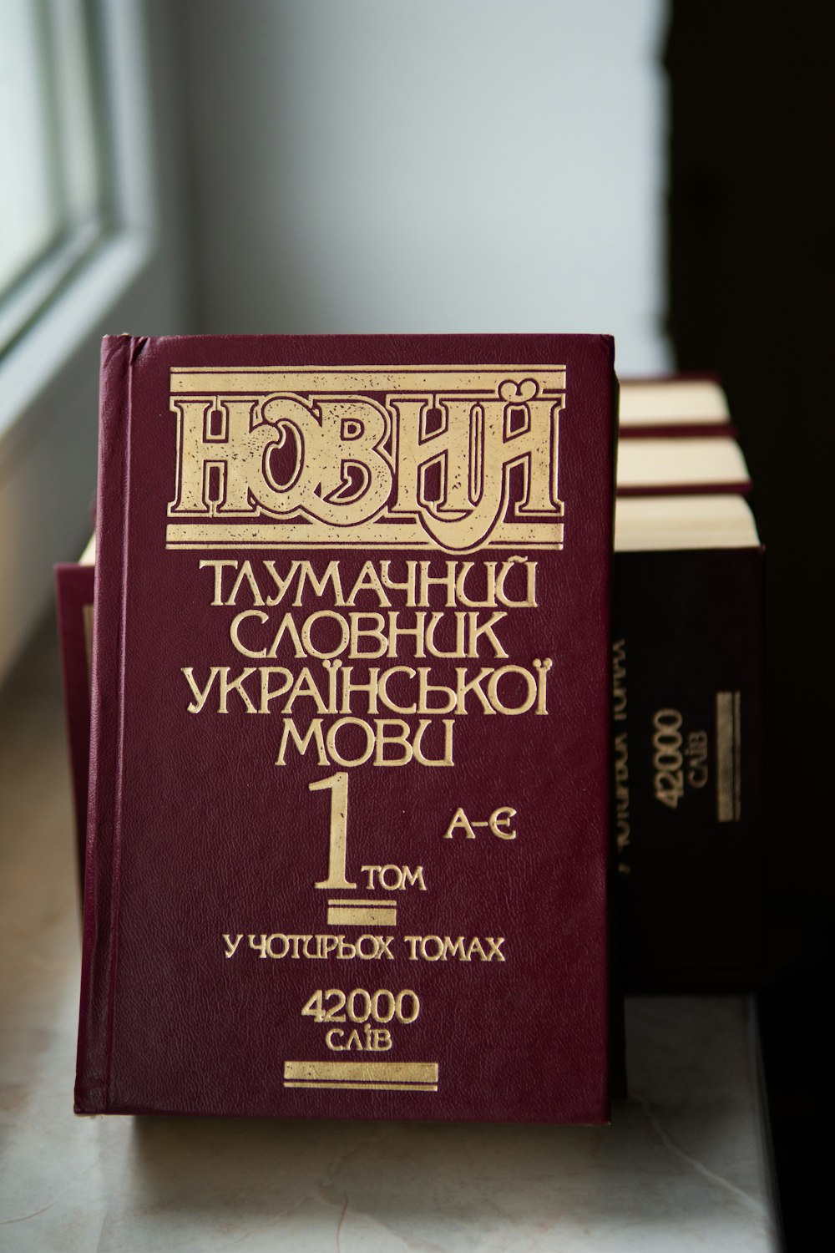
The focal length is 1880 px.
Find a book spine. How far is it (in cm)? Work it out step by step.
Position in the image: (107, 737)
Edge pixels: (94, 1113), (119, 336)
Size in pixels = sqrt((119 - 94)^2 + (1113 - 336)^2) = 777 px
True size: about 20.6 cm
Depth = focal length * true size / size in pixels = 1880 * 20.6 / 777 = 49.8 cm
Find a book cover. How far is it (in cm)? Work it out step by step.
Position in the image: (352, 731)
Edge pixels: (333, 1113), (365, 342)
Size in pixels = sqrt((365 - 333)^2 + (1113 - 342)^2) = 772 px
True size: about 20.2 cm
Depth = focal length * true size / size in pixels = 1880 * 20.2 / 772 = 49.2 cm
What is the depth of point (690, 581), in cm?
53.3
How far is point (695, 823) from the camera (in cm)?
54.2
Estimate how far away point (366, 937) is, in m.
0.491
